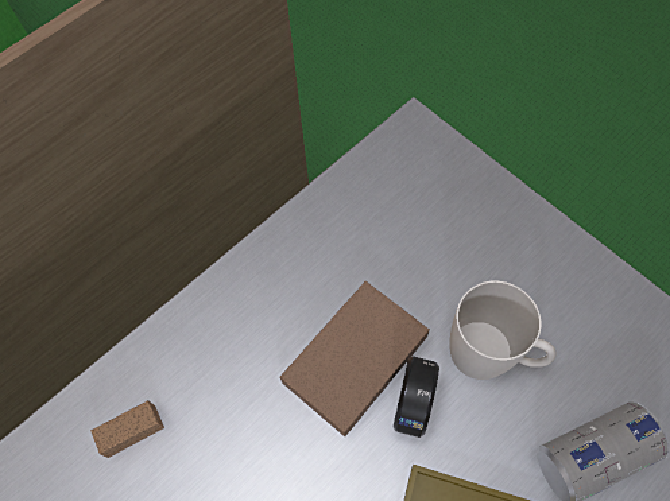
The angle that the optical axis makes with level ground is 65°.
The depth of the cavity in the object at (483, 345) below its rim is 111 mm.
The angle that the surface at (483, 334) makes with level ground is 0°.
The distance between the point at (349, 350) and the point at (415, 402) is 111 mm.
